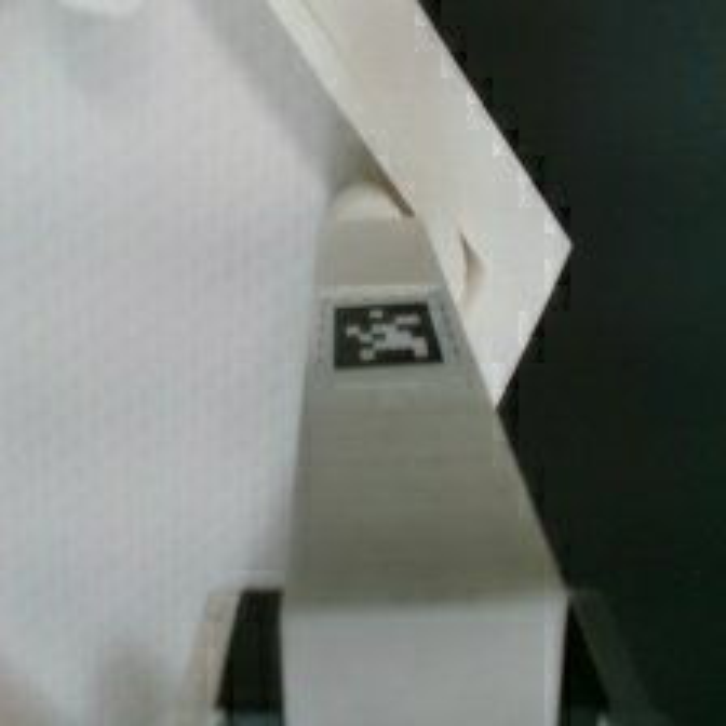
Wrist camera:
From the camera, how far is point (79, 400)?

The camera is 19 centimetres from point (79, 400).

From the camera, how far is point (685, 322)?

The camera is 20 centimetres from point (685, 322).

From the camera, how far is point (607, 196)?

The camera is 19 centimetres from point (607, 196).

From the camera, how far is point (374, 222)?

The camera is 16 centimetres from point (374, 222).

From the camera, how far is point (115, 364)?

The camera is 19 centimetres from point (115, 364).

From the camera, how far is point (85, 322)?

The camera is 18 centimetres from point (85, 322).

